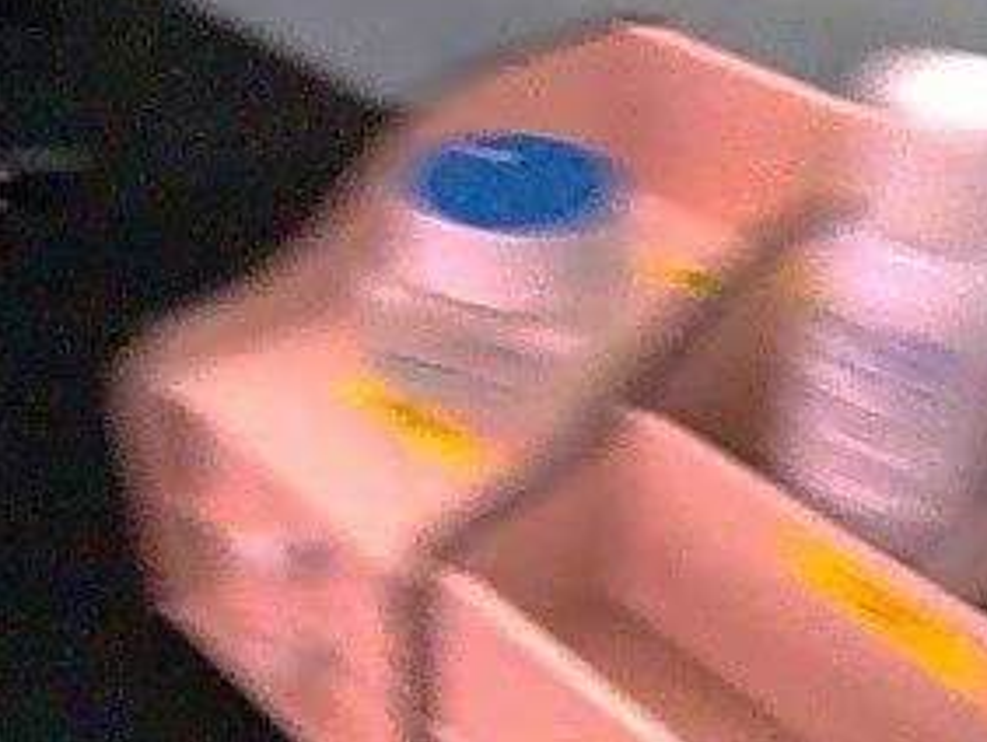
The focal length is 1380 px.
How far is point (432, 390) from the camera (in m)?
0.349
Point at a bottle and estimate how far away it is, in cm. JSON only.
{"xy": [890, 418], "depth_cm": 27.1}
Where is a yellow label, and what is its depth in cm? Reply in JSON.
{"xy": [820, 565], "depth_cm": 28.5}
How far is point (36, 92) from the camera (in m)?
0.693
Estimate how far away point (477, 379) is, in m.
0.341
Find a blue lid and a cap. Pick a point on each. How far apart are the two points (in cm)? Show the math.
Blue lid: pixel (509, 183), depth ≈ 32.2 cm
Cap: pixel (953, 145), depth ≈ 24.1 cm
Gap in the image plane ≈ 8.0 cm
Depth gap = 32.2 − 24.1 = 8.1 cm
Straight-line distance = √(gap in the image plane² + depth gap²) = √(8.0² + 8.1²) = 11.4 cm
